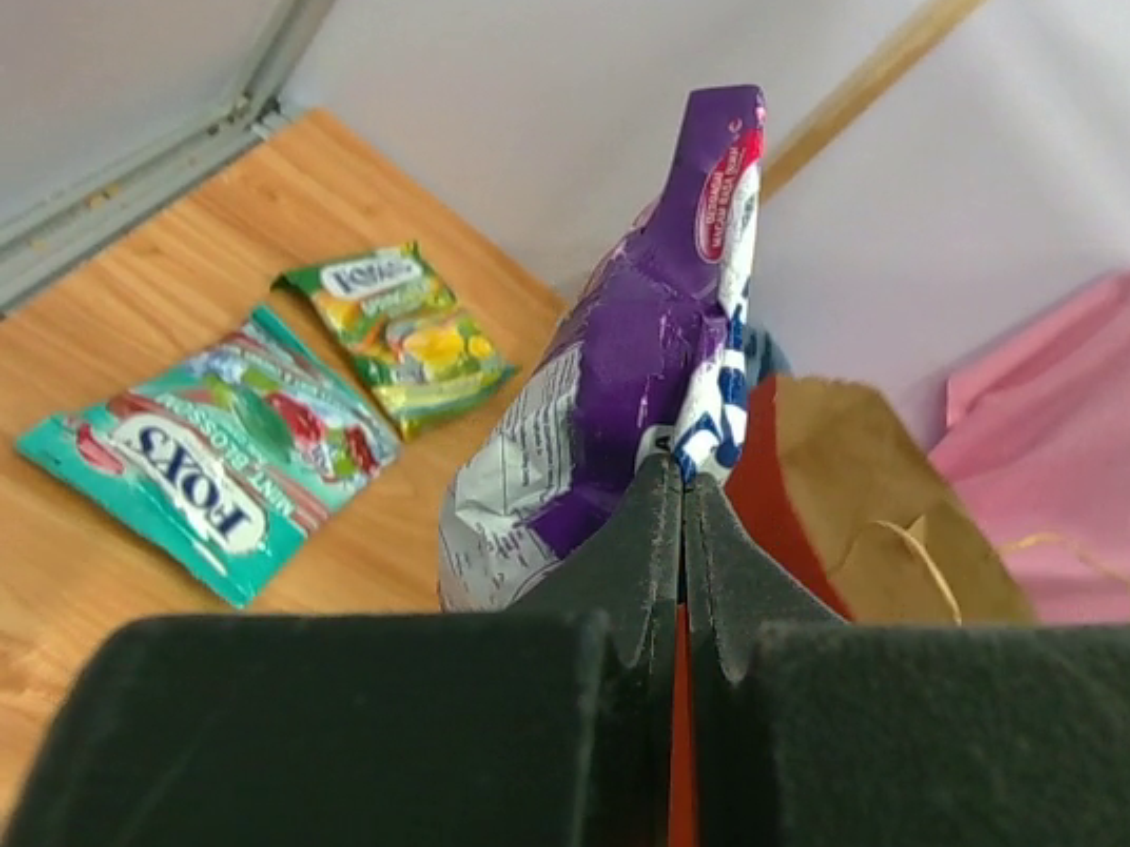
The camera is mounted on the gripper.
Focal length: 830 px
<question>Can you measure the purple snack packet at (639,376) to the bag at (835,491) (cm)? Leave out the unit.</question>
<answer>36.7</answer>
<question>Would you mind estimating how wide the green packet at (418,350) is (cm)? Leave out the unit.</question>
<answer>14.6</answer>
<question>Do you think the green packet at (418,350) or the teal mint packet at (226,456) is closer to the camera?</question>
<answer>teal mint packet</answer>
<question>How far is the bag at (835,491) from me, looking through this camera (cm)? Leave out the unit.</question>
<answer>49.3</answer>
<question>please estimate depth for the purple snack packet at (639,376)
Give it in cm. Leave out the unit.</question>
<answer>14.5</answer>
